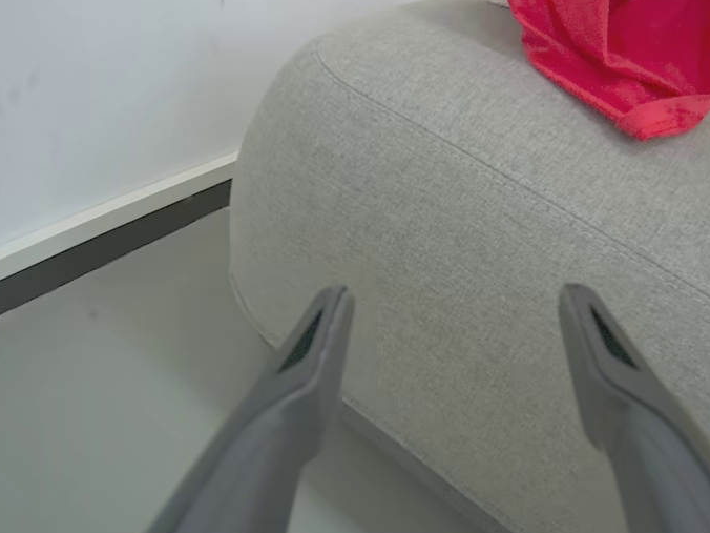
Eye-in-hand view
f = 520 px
Point (x=550, y=180) sits 26 cm from the camera.
Of the white wall located at (x=33, y=17) and point (x=540, y=200), the one in front from the camera's view is point (x=540, y=200).
A straight line from the white wall located at (x=33, y=17) to point (x=540, y=200) would be 40 cm long.
The straight-line distance between point (x=318, y=484) and point (x=35, y=468) is 22 cm.
Point (x=674, y=366) and point (x=431, y=271) sit about 13 cm from each other.
Point (x=674, y=366) is at a depth of 23 cm.
